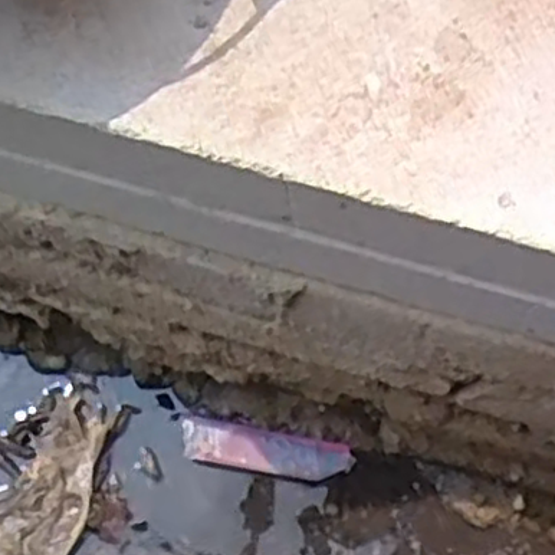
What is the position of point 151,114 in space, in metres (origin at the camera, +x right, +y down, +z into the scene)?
(-0.060, -0.079, 0.464)

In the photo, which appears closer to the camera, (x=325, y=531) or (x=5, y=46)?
(x=5, y=46)

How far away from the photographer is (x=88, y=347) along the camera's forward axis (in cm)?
92.0

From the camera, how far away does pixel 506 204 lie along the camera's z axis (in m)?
0.444

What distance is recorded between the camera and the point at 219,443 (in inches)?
35.88

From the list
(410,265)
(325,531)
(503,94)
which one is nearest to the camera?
(503,94)

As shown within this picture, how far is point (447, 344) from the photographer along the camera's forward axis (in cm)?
60.1

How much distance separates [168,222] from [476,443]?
0.348 meters

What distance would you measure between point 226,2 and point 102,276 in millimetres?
263

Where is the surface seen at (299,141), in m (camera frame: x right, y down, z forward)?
(0.011, -0.065, 0.457)

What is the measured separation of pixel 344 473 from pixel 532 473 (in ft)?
0.608

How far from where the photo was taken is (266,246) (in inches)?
21.78

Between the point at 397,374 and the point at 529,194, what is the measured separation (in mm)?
255

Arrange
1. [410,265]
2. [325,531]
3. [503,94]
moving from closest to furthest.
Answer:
[503,94] < [410,265] < [325,531]

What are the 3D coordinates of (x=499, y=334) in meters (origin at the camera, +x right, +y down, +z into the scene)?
(0.134, 0.035, 0.567)

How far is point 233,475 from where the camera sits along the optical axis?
90.0 centimetres

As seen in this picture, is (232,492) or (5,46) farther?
(232,492)

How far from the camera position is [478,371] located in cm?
62.6

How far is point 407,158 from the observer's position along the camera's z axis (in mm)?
452

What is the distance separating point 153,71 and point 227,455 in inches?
20.25

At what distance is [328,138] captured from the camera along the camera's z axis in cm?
45.7

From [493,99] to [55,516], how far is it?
622 mm

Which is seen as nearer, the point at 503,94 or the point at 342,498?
the point at 503,94
